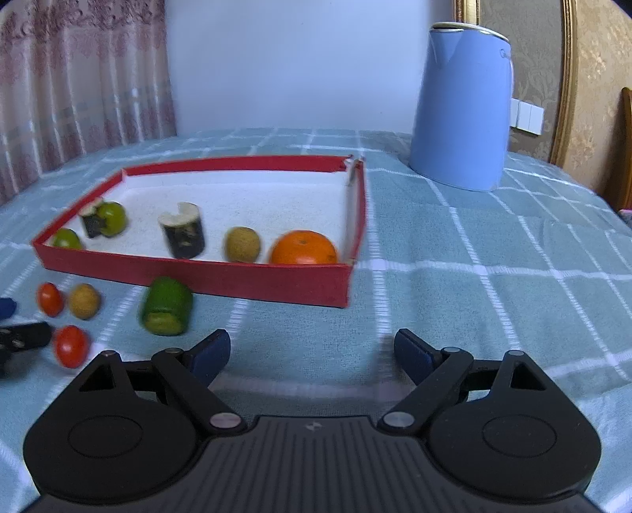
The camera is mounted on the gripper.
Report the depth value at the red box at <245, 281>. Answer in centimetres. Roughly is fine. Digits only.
18
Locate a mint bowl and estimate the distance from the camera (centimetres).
Not in the image
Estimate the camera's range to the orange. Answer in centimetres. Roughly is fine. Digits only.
18
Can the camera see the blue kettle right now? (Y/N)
Y
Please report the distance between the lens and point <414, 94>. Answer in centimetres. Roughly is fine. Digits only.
84
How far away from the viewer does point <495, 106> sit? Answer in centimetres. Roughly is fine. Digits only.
29
